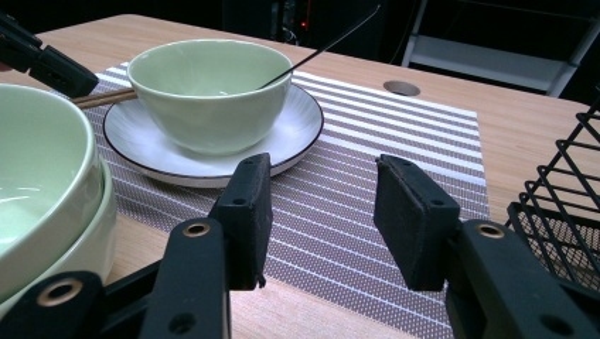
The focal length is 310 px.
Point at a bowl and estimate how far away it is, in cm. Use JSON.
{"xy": [198, 79], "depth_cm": 28.4}
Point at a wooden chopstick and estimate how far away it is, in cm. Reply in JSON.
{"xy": [88, 102], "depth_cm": 25.6}
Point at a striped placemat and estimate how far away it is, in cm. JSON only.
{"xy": [330, 257], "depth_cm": 19.4}
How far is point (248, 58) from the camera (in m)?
0.280
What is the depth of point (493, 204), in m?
0.244
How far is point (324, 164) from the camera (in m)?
0.268
